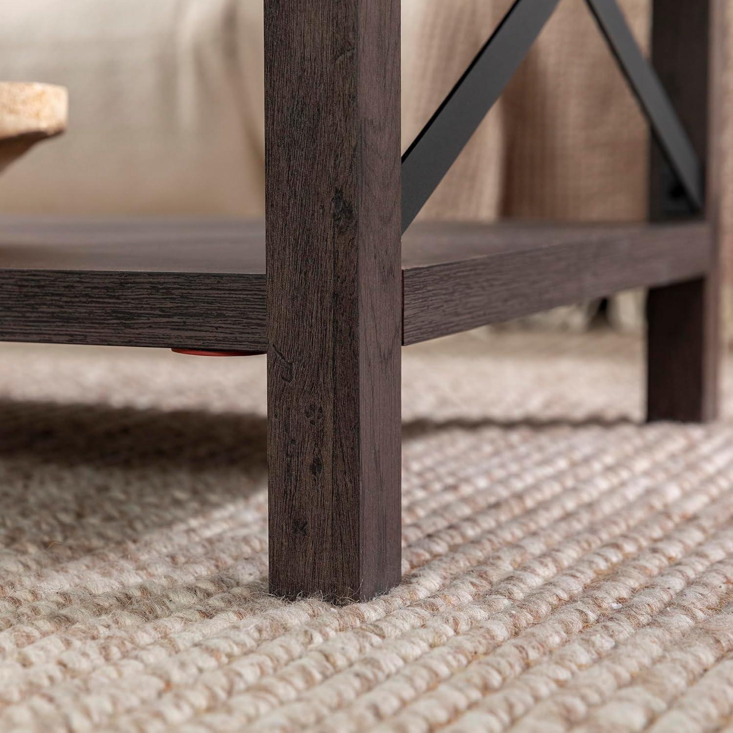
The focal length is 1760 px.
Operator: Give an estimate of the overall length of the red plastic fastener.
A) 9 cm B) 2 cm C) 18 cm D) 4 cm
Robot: D
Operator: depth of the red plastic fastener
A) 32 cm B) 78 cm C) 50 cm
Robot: B
